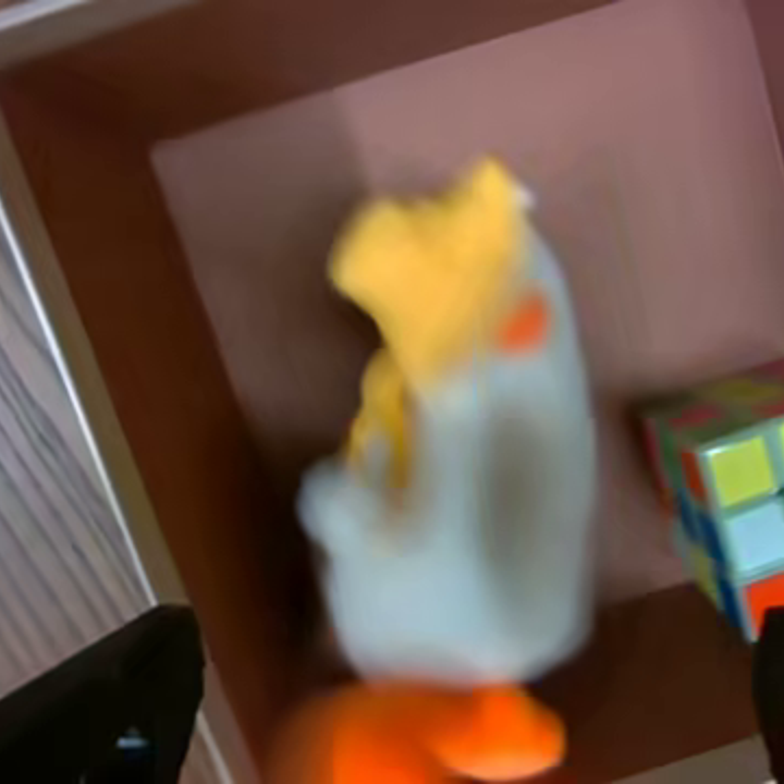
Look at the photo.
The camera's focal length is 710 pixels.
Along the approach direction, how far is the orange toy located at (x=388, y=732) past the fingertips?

Around 5.2 centimeters to go.

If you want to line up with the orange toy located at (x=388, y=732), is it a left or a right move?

That's left.

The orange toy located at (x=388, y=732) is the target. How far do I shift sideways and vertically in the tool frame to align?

Move 2.0 centimeters left and 8.0 centimeters down.

